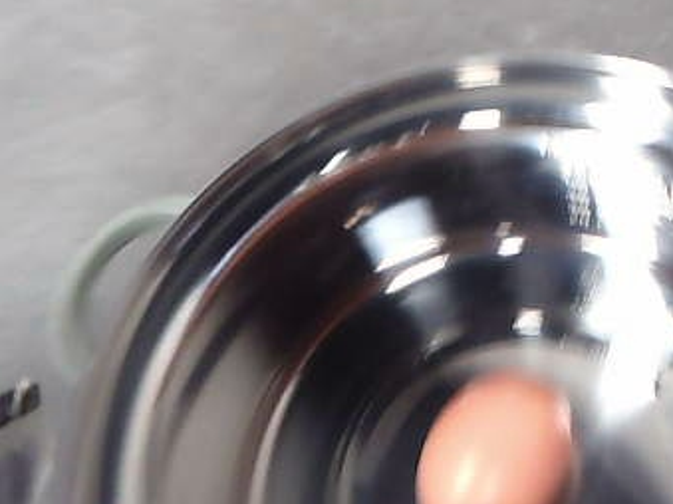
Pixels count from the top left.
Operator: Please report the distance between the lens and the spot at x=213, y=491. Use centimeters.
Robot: Around 28.5 centimeters
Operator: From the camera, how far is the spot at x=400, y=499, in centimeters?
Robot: Around 32.4 centimeters
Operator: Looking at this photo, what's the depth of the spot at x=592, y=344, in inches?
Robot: Around 12.7 inches
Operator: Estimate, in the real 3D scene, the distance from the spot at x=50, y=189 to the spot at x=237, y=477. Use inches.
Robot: Around 10.3 inches
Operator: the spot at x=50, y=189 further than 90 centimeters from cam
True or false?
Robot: False
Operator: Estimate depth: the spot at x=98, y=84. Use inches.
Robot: Around 20.7 inches
